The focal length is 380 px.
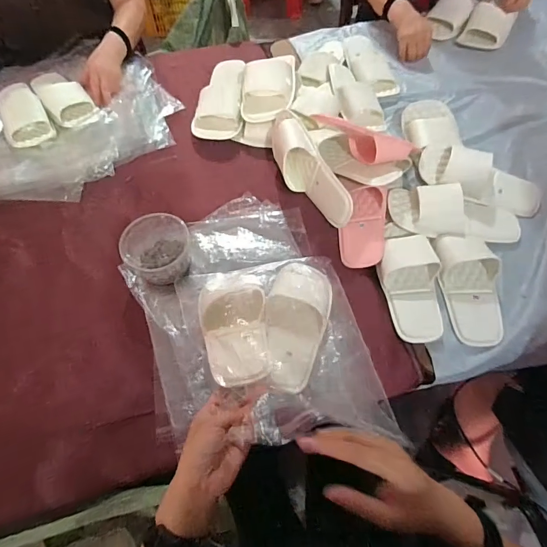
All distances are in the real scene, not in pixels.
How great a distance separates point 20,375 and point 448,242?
2.445ft

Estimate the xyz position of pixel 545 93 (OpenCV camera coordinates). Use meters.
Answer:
(0.618, -0.409, 0.871)

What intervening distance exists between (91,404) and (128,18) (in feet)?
3.140

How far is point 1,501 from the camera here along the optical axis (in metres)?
0.539

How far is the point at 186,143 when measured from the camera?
0.825m

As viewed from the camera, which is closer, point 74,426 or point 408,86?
point 74,426

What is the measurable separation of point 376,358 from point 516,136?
580 millimetres

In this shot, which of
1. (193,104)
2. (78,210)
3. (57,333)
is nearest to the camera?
(57,333)

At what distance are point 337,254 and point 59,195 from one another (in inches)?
21.79

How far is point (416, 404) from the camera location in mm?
1122

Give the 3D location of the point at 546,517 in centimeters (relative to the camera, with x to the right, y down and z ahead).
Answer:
(46.1, 41.1, 64.8)

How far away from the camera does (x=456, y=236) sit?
2.219 ft

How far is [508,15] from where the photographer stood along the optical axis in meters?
0.990

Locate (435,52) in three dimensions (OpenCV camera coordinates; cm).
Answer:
(40.3, -54.9, 95.2)

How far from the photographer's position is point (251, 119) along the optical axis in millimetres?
828

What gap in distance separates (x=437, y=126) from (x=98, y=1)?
87.2 centimetres

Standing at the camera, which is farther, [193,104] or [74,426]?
[193,104]

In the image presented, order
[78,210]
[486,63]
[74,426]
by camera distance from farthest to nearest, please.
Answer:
1. [486,63]
2. [78,210]
3. [74,426]

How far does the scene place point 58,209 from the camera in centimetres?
74.4

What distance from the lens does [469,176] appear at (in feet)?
2.329

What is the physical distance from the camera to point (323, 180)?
0.707 m

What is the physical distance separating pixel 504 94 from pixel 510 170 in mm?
213

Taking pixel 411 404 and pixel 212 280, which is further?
pixel 411 404
